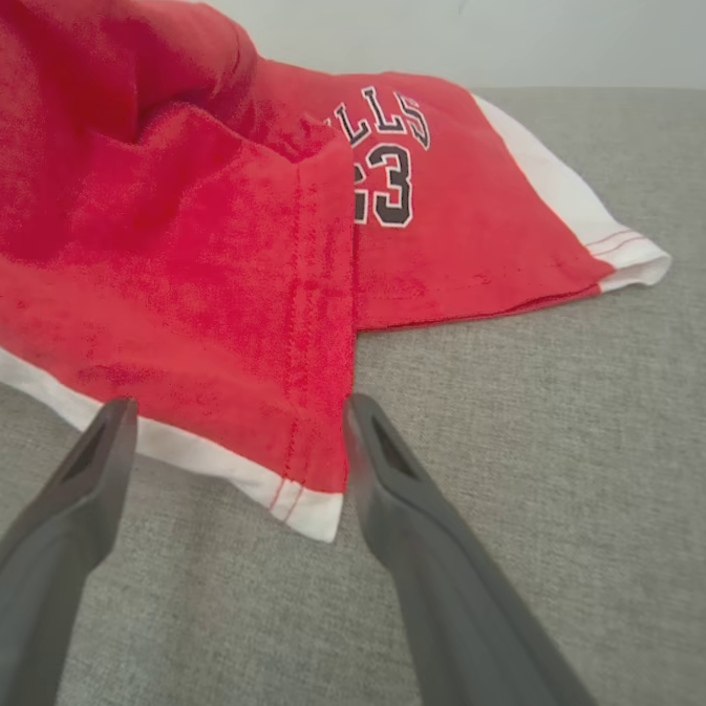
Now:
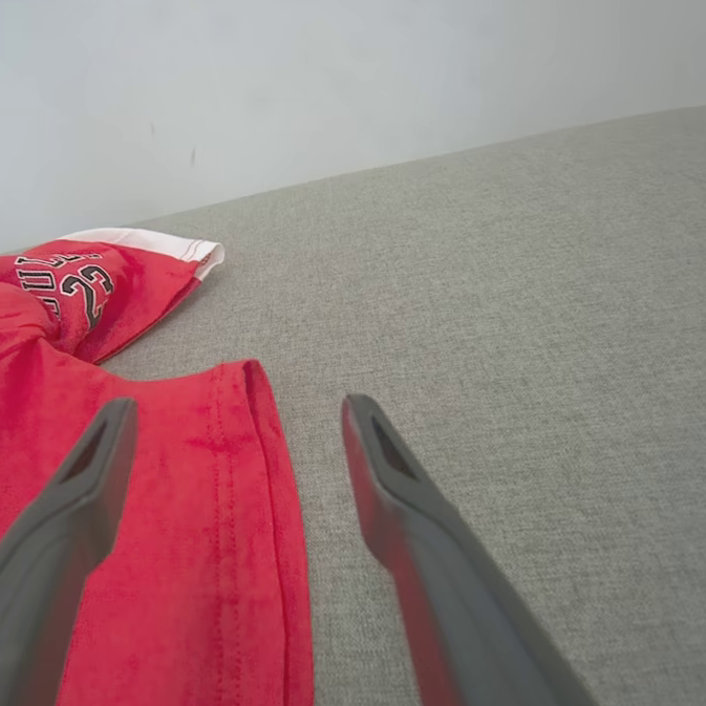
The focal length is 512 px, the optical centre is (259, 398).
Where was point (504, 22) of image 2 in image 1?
out of view
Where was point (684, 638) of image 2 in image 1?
out of view
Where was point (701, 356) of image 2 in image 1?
out of view
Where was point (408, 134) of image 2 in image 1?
out of view
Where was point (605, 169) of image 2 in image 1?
out of view
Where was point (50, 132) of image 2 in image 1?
out of view
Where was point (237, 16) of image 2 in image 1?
out of view
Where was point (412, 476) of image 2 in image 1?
on the gripper
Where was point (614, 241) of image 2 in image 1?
out of view
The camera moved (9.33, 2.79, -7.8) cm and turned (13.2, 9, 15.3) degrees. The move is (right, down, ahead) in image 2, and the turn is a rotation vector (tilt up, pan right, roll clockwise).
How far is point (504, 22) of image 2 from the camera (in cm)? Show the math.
Same point in image 1: out of view, so can't triangulate
Depth ≈ 45.0 cm
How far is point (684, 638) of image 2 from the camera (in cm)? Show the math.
Same point in image 1: out of view, so can't triangulate
Depth ≈ 12.2 cm
